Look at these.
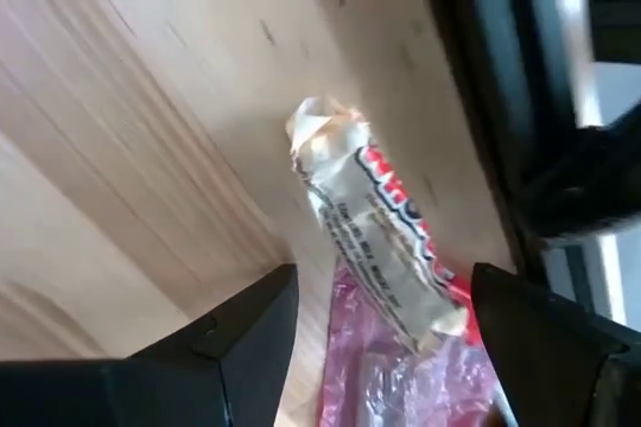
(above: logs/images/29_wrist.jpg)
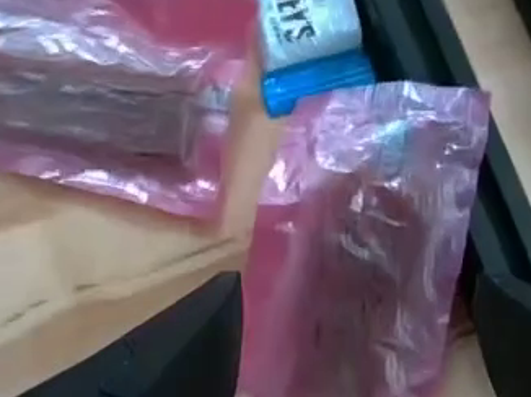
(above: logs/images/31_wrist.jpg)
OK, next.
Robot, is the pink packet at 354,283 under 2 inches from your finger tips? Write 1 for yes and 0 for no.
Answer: 1
